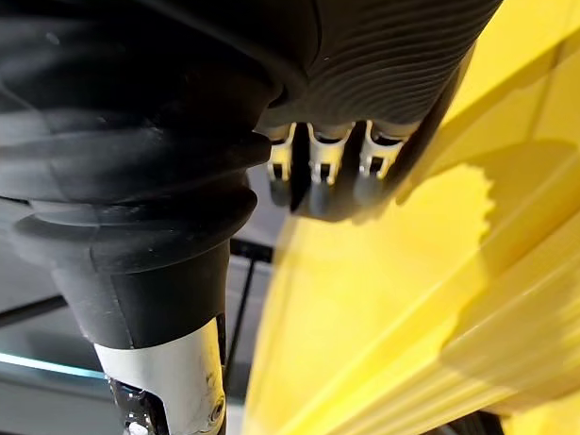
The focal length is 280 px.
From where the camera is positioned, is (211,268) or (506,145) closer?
(211,268)

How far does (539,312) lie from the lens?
0.07m

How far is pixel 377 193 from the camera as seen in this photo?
5.44 inches

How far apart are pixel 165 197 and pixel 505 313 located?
8.2 centimetres

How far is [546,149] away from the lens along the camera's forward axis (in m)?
0.09

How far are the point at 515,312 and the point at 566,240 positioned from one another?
0.066 feet

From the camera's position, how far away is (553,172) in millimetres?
78

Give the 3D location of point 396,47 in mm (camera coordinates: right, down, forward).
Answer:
(22, -35, 61)

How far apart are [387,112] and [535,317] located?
0.212ft

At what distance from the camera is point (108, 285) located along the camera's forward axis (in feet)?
0.17

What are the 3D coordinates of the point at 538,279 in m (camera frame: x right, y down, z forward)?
(0.057, 0.014, 0.066)

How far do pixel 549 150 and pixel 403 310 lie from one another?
0.07 metres

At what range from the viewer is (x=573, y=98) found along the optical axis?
0.326 feet

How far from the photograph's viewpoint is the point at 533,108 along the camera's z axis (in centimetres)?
10.4

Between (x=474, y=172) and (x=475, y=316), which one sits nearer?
(x=475, y=316)

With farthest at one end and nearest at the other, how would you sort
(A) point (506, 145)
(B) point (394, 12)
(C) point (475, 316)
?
(A) point (506, 145) > (C) point (475, 316) > (B) point (394, 12)

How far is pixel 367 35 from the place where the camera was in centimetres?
5.7

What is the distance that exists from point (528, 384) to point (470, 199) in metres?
0.06

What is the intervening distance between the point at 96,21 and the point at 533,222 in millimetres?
96

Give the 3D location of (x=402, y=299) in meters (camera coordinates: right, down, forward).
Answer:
(0.042, 0.031, 0.106)

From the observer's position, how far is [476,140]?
113mm

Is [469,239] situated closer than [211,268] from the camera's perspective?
No

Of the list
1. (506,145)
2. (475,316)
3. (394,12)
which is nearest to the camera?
(394,12)
